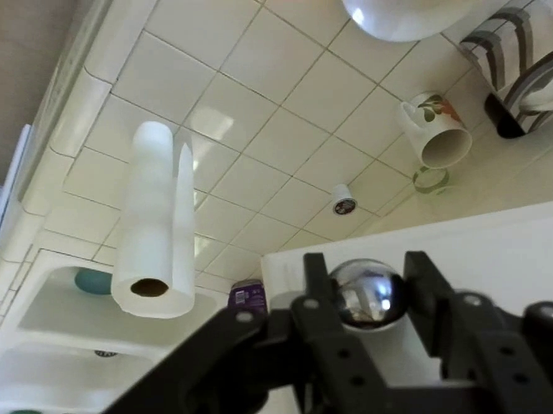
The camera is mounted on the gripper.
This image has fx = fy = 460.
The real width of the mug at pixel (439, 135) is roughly 7.9 cm.
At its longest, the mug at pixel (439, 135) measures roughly 12.3 cm.
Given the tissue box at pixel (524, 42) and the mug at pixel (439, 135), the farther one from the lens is the mug.
